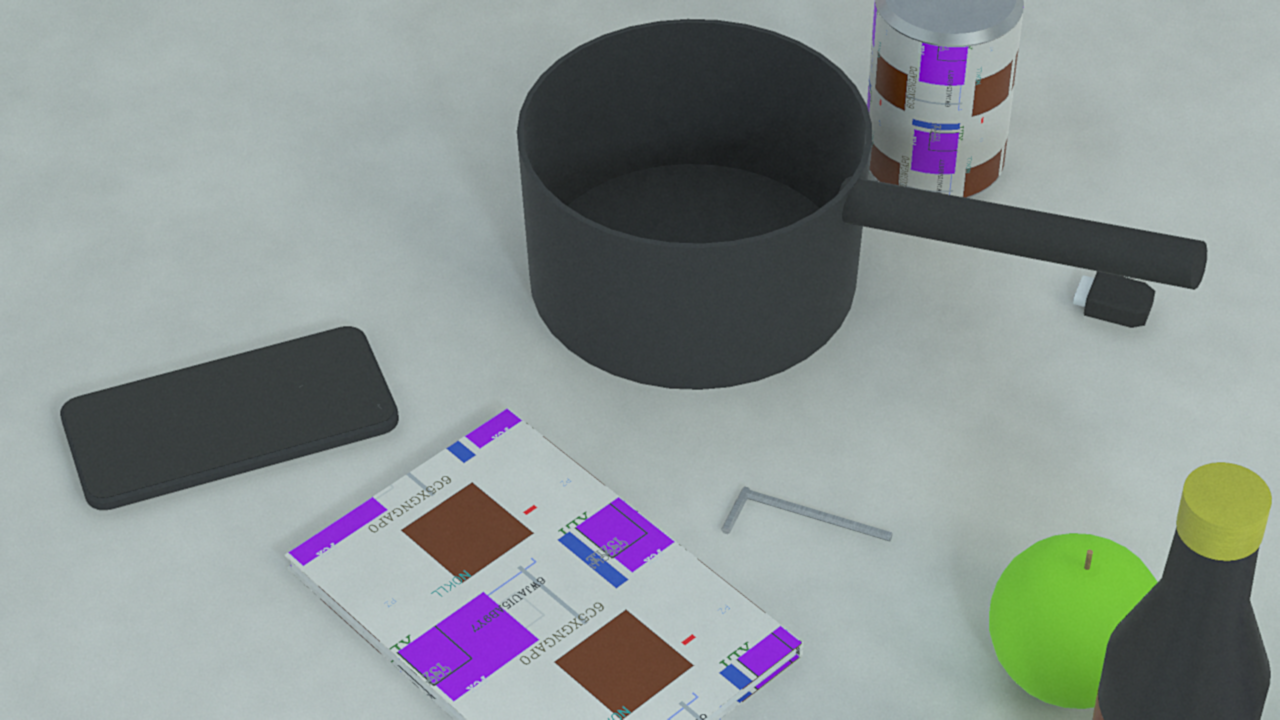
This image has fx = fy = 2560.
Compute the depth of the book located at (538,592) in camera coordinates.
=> Somewhere near 1.13 m.
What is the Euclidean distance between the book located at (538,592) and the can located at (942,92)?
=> 0.34 m or so.
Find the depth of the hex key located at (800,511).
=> 1.17 m, roughly.
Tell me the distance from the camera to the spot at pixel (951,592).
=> About 1.14 m.
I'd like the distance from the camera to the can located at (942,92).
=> Around 1.27 m.
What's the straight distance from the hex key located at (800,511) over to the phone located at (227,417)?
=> About 0.27 m, straight-line.
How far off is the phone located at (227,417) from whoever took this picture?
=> It's about 1.21 m away.
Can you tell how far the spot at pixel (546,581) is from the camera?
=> That's 1.13 m.
